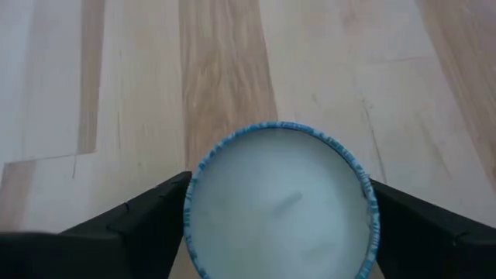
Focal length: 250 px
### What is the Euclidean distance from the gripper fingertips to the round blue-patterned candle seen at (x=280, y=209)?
about 3.2 cm

